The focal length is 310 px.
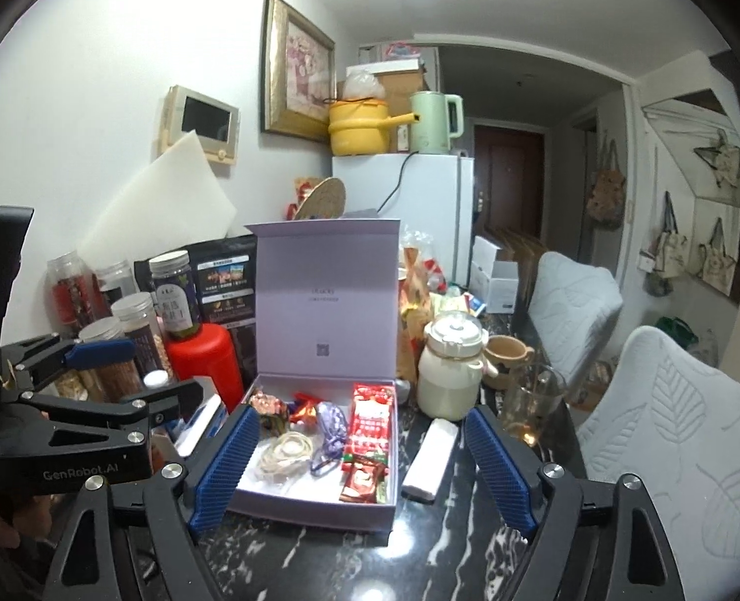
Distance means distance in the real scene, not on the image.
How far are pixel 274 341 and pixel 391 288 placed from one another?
0.655 ft

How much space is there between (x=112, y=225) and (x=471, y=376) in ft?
2.000

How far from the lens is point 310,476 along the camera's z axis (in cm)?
33.8

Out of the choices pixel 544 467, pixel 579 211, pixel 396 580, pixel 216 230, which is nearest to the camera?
pixel 544 467

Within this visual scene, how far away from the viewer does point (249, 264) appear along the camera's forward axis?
0.459 m

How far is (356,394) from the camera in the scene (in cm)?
41.1

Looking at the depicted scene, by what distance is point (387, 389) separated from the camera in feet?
1.389

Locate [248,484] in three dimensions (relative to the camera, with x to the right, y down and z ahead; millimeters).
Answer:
(-156, 233, 316)

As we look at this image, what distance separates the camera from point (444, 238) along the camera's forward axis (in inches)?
41.01

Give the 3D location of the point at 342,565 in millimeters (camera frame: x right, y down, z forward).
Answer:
(-27, 272, 225)

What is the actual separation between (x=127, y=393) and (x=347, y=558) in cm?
30.8

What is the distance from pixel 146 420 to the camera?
0.323 ft

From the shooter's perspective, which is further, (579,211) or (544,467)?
(579,211)

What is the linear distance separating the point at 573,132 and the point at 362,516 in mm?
3639

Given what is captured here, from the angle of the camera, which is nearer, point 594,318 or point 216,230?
point 594,318

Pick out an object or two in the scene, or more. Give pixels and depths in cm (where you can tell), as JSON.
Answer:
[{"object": "glass", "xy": [533, 401]}, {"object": "purple pouch", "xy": [331, 423], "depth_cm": 37.8}, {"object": "cream pot", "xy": [449, 371], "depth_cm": 39.7}, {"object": "open lilac box", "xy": [315, 512], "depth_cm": 25.9}, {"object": "red sachet pack", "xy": [370, 420], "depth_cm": 37.6}, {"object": "red bottle", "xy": [204, 361], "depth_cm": 35.4}]

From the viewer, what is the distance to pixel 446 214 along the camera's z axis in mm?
1011

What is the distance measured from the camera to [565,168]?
2651 millimetres
